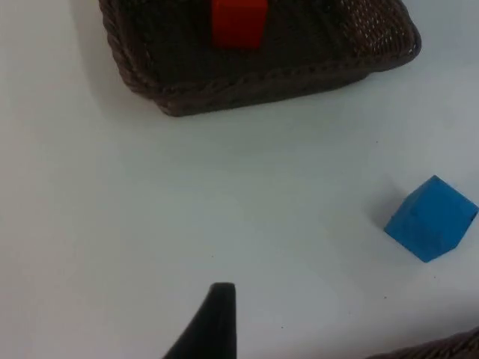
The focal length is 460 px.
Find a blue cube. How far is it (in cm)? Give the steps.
Pixel: (432, 217)
Edge pixels: (409, 250), (455, 189)
Size in pixels = sqrt((455 - 409)^2 + (250 - 189)^2) = 76 px
Real size ≈ 6.8 cm
Depth = focal length * real size / size in pixels = 460 * 6.8 / 76 = 41.2 cm
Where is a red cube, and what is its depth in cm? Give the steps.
Pixel: (238, 22)
Edge pixels: (212, 24), (264, 24)
Size in pixels = 264 - 212 = 52 px
Real size ≈ 5.1 cm
Depth = focal length * real size / size in pixels = 460 * 5.1 / 52 = 45.1 cm
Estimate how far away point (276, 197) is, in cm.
43.1
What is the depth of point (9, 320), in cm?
34.9
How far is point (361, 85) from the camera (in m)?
0.509
